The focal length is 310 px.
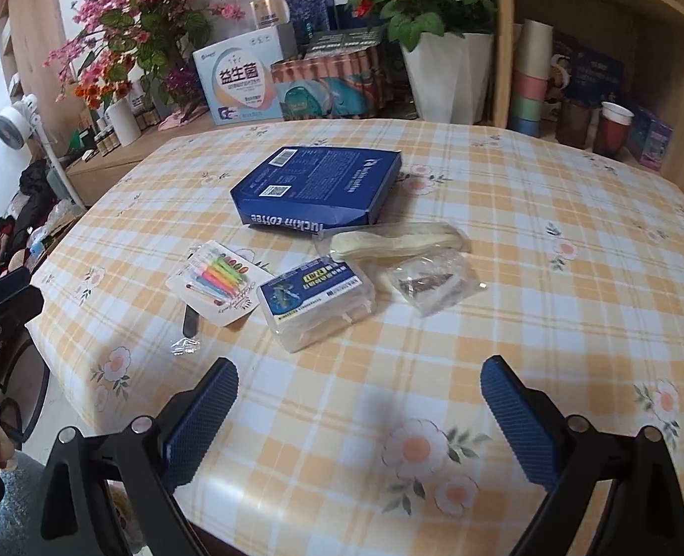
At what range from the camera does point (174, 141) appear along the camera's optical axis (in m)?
0.638

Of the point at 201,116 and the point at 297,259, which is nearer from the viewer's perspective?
the point at 297,259

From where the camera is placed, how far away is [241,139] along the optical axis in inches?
20.72

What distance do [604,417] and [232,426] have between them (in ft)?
0.853

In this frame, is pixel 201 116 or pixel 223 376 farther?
pixel 201 116

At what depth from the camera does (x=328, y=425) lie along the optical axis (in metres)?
0.178

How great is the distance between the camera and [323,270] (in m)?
0.228

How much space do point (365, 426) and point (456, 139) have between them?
41.2cm

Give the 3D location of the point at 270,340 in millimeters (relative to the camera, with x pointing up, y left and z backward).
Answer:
(-47, 54, -226)

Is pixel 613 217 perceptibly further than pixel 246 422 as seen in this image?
Yes

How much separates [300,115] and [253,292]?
0.460m

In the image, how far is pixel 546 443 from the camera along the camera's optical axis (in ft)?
0.189

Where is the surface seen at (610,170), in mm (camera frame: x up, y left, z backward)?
(173, -427, -328)

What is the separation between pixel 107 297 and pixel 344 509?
339 mm

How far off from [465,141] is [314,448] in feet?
1.428

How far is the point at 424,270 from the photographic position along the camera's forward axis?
232 millimetres

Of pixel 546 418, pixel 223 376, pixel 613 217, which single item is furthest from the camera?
pixel 613 217

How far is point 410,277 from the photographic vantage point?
23.2 centimetres

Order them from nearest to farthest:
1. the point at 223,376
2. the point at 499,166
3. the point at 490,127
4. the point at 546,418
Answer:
the point at 546,418 → the point at 223,376 → the point at 499,166 → the point at 490,127

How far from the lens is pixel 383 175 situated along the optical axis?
27.7 centimetres

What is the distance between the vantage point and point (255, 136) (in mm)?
521

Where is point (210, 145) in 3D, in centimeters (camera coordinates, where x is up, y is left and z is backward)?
(26.5, 26.9, -54.2)

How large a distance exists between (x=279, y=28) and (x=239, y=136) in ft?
0.879
